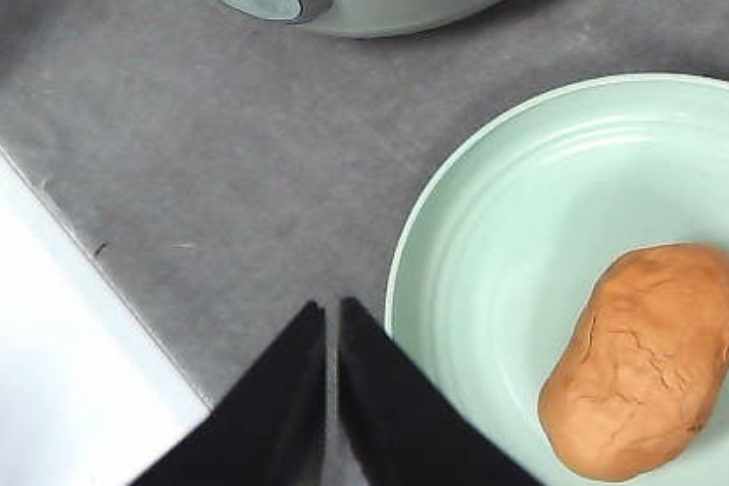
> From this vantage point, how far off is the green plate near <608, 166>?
33.8cm.
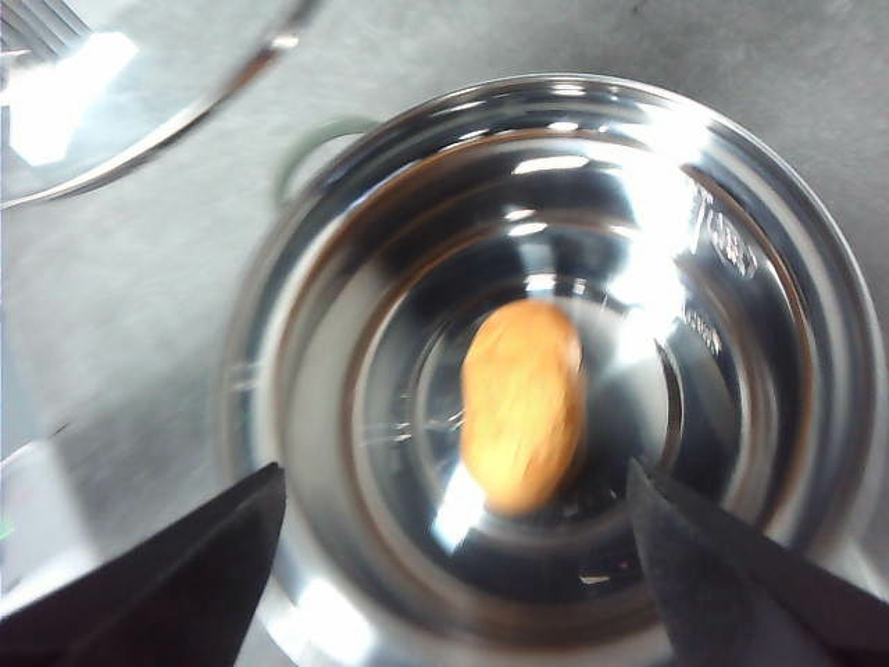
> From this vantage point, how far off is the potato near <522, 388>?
25.6cm.
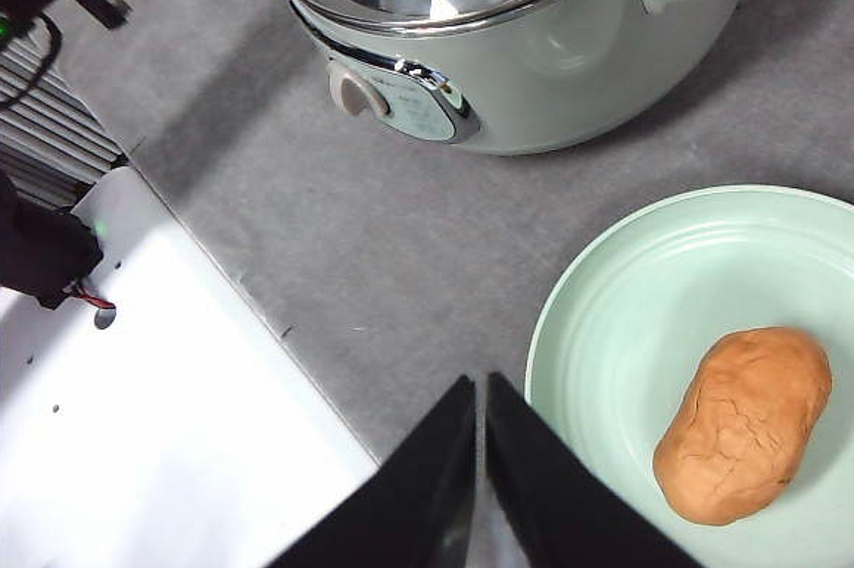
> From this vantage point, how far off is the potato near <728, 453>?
26.4cm.
